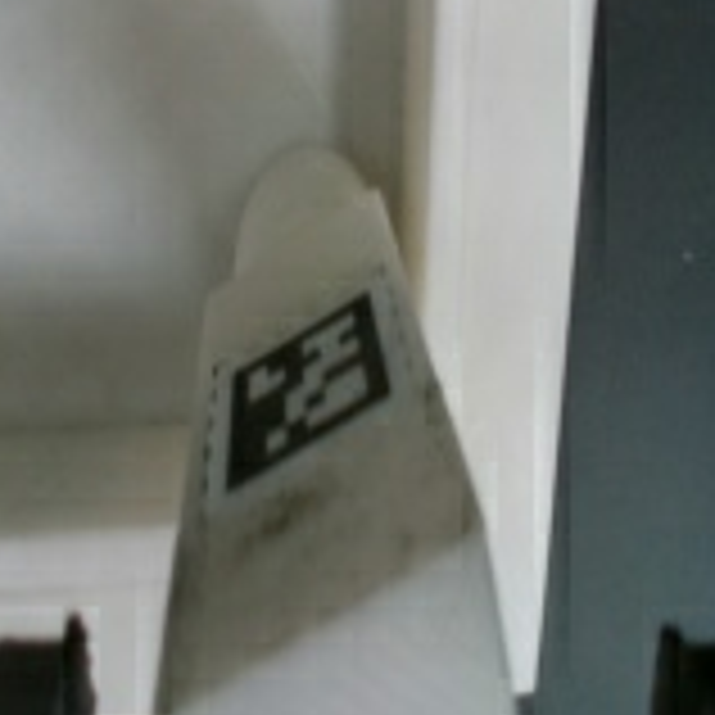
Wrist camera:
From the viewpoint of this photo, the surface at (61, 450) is 6 in away.
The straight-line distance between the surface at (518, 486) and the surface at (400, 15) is 2 in.
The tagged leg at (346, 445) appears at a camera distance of 3 in.
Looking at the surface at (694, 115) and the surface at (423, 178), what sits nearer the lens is the surface at (423, 178).
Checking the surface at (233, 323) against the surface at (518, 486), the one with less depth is the surface at (233, 323).
